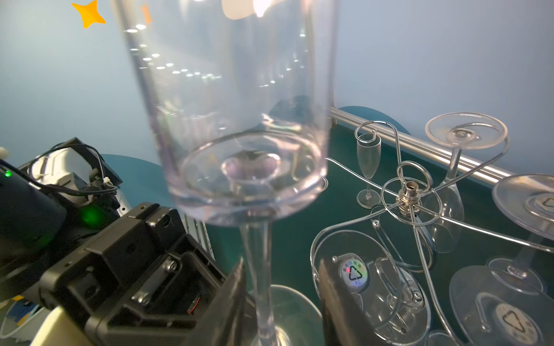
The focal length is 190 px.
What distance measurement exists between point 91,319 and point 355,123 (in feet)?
2.696

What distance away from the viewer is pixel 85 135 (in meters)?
0.546

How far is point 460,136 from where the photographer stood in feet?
0.743

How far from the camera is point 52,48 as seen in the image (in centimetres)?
45.4

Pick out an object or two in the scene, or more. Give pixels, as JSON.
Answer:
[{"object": "wine glass rack", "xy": [407, 192]}]

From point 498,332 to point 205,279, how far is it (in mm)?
195

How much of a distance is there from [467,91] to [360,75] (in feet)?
1.052

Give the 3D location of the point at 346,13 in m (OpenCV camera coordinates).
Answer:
(0.224, -0.443, 0.636)

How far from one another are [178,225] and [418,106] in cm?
69.0

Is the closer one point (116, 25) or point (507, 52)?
point (507, 52)

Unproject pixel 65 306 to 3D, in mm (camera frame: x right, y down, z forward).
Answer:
(-118, 77, 108)

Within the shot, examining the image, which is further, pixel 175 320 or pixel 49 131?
pixel 49 131

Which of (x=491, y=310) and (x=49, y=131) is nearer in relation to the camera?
(x=491, y=310)

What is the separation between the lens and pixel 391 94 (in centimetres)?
64.2

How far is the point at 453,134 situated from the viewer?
9.09 inches

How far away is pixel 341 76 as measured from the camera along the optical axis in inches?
31.24

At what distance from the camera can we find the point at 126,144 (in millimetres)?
604

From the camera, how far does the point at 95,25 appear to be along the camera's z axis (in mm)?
472
